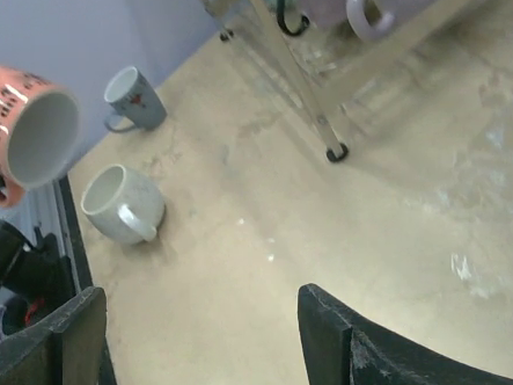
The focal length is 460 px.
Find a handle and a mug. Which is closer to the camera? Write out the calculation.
Handle: at (136, 225), depth ≈ 54.7 cm
Mug: at (133, 101), depth ≈ 70.4 cm
Compare the depths: 54.7 < 70.4
Closer to the camera: handle
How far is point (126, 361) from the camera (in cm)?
53.7
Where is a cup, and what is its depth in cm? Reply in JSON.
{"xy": [15, 118], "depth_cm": 26.7}
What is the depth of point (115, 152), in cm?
80.3
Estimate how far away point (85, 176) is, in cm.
82.7
